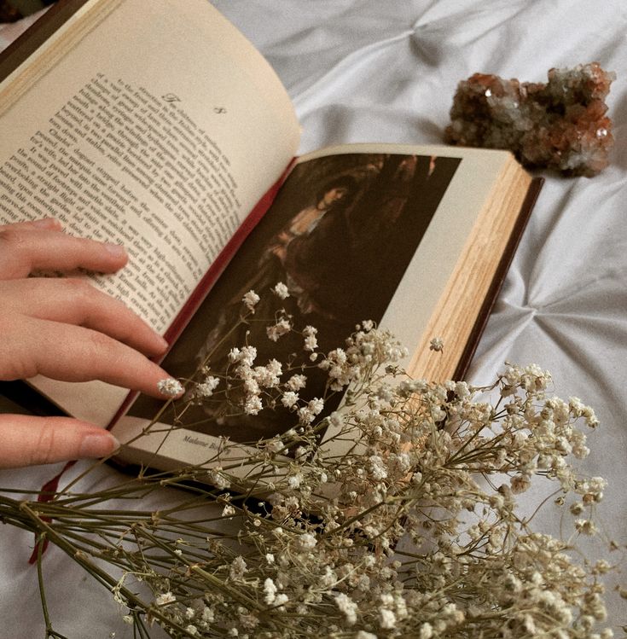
The straight-line distance between the quartz crystal at (538, 119) and the painted portrait illustration at (316, 276) is 6.0 inches.
The actual distance between the spot at pixel (611, 260) and the spot at pixel (433, 452) is close to 7.1 inches.
The quartz crystal at (538, 119) has a depth from the camera of 21.9 inches.
From the viewpoint of this photo, the spot at pixel (130, 23) is 20.2 inches away.
Of the spot at pixel (611, 260) and the spot at pixel (433, 452), the camera is closer to the spot at pixel (433, 452).
The distance from the camera to the painted portrait illustration at (316, 276) is 19.3 inches.
The spot at pixel (106, 135) has a depth from the camera of 19.4 inches.
